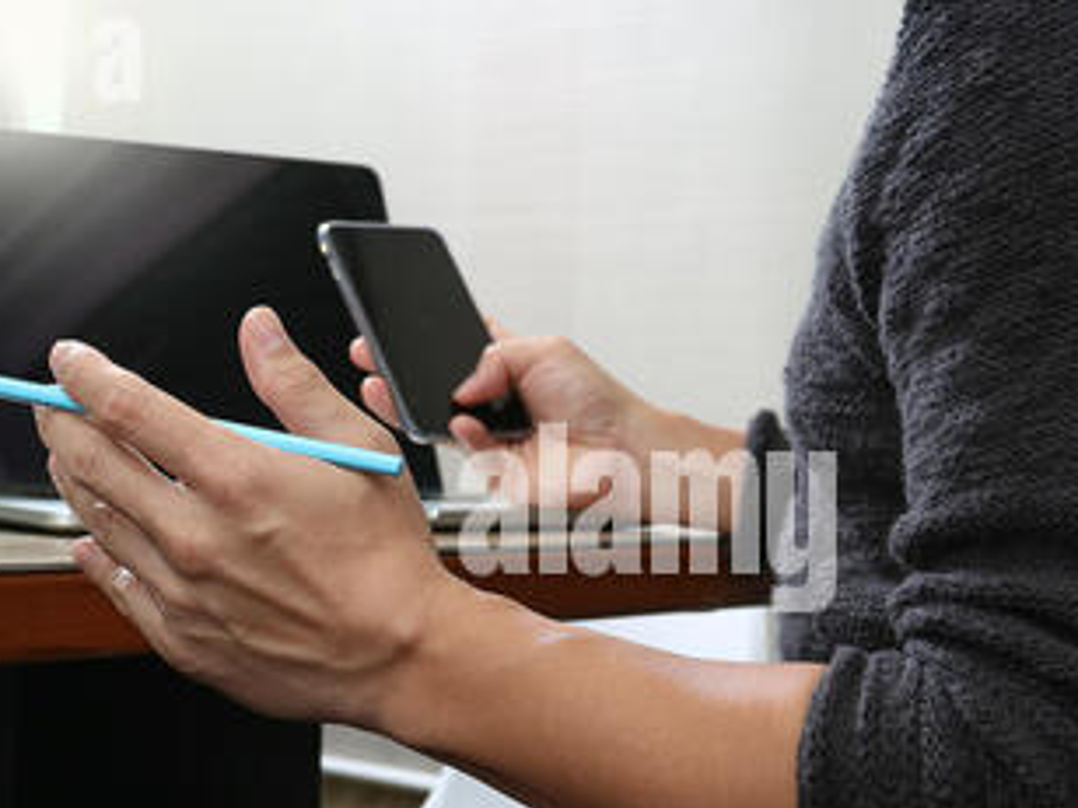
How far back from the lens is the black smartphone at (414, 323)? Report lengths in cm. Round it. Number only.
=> 108
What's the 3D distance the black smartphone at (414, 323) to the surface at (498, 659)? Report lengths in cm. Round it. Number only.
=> 39
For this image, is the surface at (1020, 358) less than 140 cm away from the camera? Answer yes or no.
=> yes
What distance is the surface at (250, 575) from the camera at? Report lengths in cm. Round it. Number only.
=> 72
